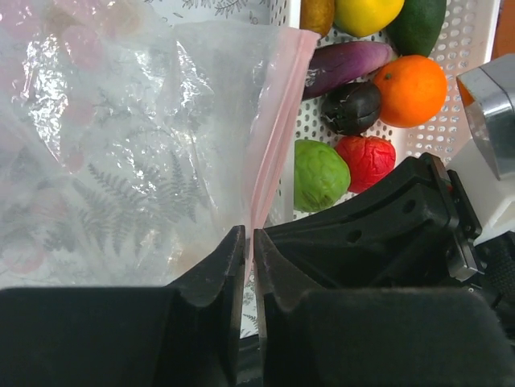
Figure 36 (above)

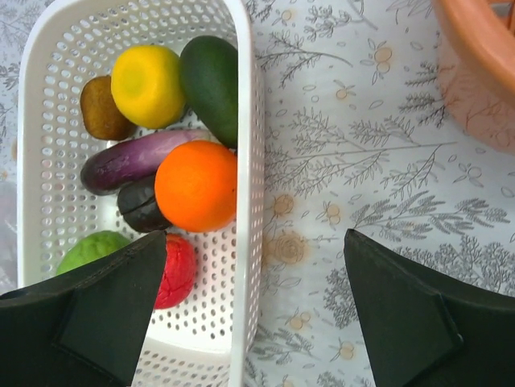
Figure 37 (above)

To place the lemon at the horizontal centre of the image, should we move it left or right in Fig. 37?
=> right
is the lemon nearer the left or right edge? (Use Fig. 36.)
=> right
